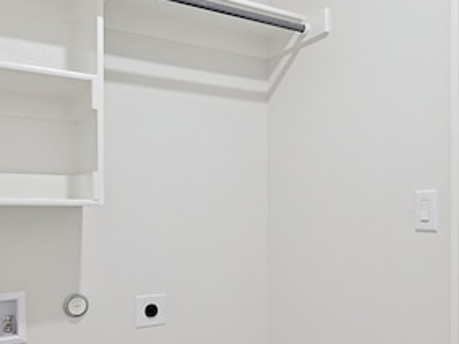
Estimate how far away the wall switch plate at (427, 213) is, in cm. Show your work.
Edges: (426, 189), (426, 233)
Physical size ≈ 13.1 cm
Size in the image = 233 - 189 = 44 px
Focal length ≈ 500 px
Depth = focal length * physical size / size in the image = 500 * 13.1 / 44 = 148.9 cm
